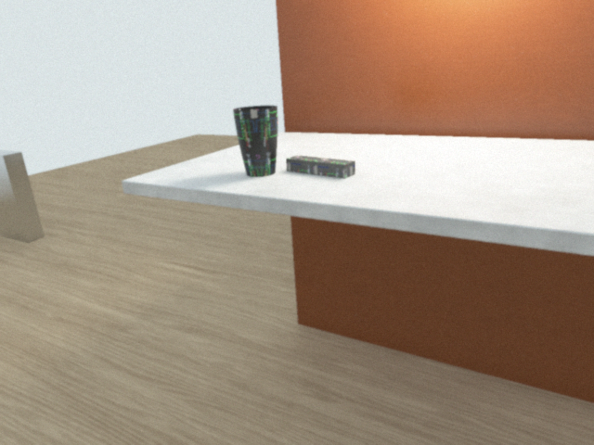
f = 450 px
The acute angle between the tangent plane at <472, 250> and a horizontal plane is 90°.
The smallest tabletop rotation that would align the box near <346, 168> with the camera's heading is 50°.
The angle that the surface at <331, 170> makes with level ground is 90°.
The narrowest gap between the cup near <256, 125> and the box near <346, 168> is 2 centimeters.
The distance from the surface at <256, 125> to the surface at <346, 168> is 20 centimeters.
